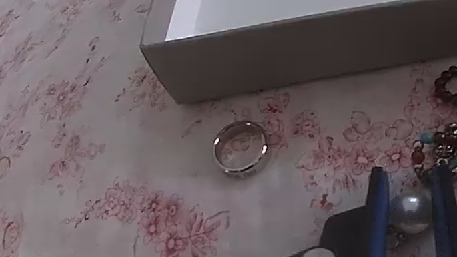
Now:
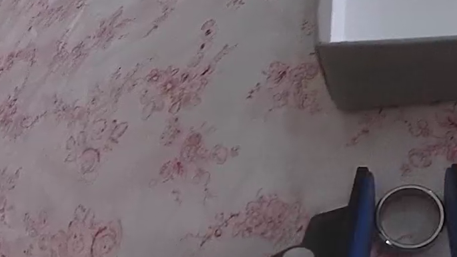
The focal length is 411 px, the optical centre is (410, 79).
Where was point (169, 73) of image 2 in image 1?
[62, 86]
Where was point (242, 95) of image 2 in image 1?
[111, 99]
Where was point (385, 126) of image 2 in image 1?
[214, 116]
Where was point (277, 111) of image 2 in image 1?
[135, 111]
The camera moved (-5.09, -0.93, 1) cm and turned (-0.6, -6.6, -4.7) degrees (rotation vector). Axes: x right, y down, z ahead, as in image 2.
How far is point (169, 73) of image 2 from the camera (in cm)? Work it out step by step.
In image 1: (62, 86)
Lens distortion: too large to triangulate
Depth by eye: about 16.6 cm
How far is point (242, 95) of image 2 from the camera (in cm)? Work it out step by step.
In image 1: (111, 99)
Lens distortion: too large to triangulate
Depth by eye: about 15.6 cm
